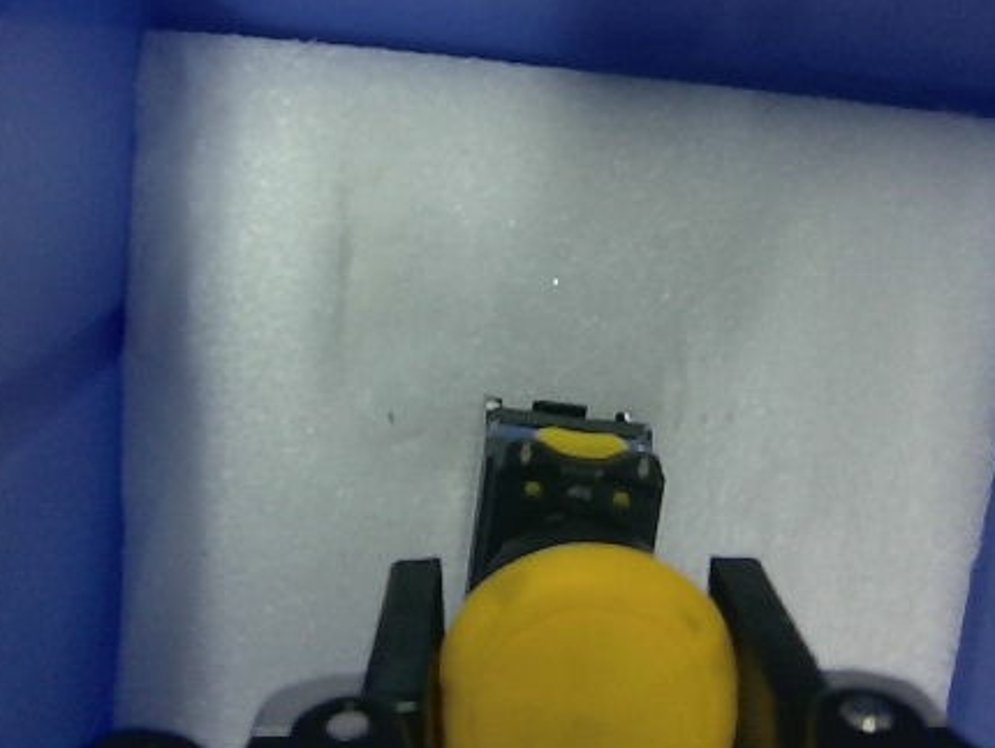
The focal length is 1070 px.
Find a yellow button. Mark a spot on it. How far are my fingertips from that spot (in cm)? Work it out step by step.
Where the fingertips would meet: pixel (573, 627), depth ≈ 16.0 cm
Yellow button: pixel (588, 665), depth ≈ 13.1 cm
Forward = object depth - fingertip depth = 13.1 - 16.0 = -2.9 cm
Right of the fingertips ≈ 0.0 cm
Down from the fingertips ≈ -0.6 cm
Straight-line distance = sqrt(forward^2 + right^2 + down^2) = sqrt((-2.9)^2 + 0.0^2 + (-0.6)^2) = 3.0 cm
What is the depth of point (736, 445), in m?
0.210
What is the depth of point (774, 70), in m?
0.199
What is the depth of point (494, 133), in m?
0.200
